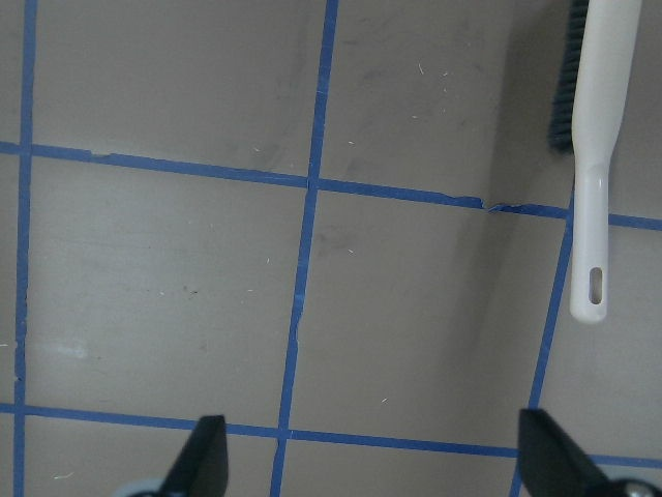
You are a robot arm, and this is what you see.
**Question:** Distance between end-effector fingertips and the long white plastic brush handle at <612, 20>?
**Answer:** 0.355 metres.

